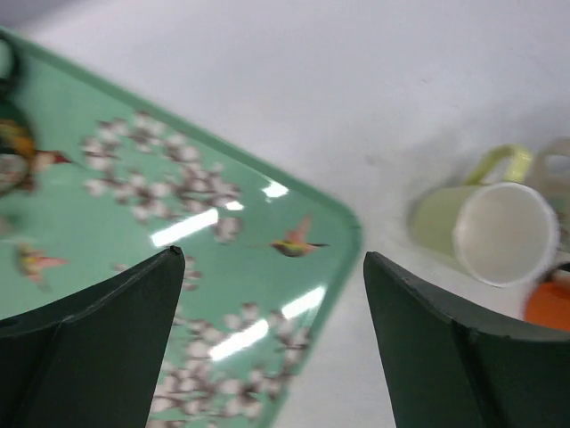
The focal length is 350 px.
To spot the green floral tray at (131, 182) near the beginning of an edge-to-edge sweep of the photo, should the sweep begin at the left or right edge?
left
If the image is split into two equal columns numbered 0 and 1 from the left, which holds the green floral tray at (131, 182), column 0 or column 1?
column 0
